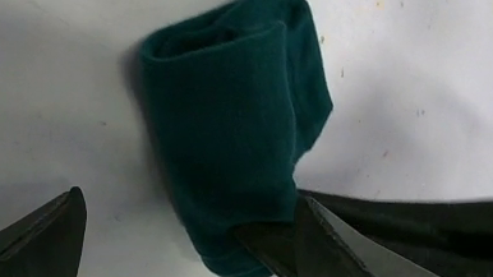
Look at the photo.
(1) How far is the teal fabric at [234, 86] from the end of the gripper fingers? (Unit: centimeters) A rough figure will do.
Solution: About 4 cm.
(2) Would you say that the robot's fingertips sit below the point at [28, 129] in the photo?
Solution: Yes.
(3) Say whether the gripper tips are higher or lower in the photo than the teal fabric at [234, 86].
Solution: Lower.
